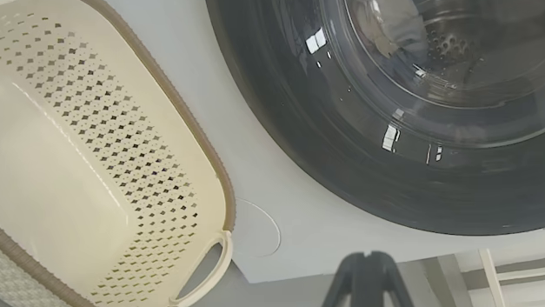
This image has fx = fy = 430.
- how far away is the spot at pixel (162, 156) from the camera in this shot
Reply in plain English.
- Somewhere near 20.2 inches.
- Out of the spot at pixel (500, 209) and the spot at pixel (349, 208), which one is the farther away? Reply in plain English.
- That's the spot at pixel (349, 208).
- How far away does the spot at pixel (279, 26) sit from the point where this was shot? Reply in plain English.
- Approximately 15.3 inches.
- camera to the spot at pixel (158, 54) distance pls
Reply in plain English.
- About 19.2 inches.
